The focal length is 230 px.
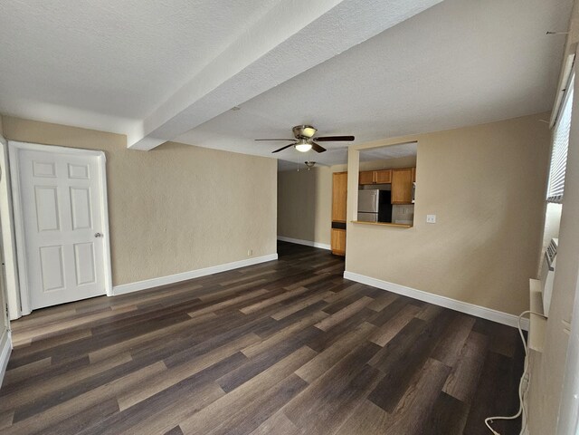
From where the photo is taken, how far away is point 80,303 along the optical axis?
310 centimetres

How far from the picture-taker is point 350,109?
241 centimetres

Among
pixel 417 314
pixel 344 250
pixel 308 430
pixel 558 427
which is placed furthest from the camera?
pixel 344 250

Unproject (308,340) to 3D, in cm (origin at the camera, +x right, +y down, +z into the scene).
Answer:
(20, 125, 231)

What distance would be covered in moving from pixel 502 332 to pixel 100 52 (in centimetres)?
441

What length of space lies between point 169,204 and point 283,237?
4438 mm

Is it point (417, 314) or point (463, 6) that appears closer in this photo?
point (463, 6)

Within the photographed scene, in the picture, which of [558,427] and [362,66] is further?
[362,66]

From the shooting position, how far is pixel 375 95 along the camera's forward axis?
209 cm

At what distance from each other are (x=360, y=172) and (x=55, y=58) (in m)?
4.90

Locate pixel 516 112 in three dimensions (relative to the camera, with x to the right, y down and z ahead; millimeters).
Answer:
(2409, -1111, 2414)

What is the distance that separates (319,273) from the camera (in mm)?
4457

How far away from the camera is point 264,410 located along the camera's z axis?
1.55 meters

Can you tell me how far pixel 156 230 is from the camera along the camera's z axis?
370cm

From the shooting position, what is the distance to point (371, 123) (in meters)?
2.85

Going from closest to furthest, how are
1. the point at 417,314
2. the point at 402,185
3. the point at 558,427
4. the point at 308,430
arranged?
1. the point at 558,427
2. the point at 308,430
3. the point at 417,314
4. the point at 402,185

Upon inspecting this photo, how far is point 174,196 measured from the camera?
12.6 feet

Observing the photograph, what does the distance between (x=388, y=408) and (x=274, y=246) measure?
408 centimetres

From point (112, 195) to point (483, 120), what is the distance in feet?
16.2

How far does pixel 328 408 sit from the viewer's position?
157 cm

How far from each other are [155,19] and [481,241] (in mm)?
3722

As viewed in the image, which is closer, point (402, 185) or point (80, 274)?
point (80, 274)

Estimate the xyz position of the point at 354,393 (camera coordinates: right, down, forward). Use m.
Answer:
(0.48, 1.31, 1.69)
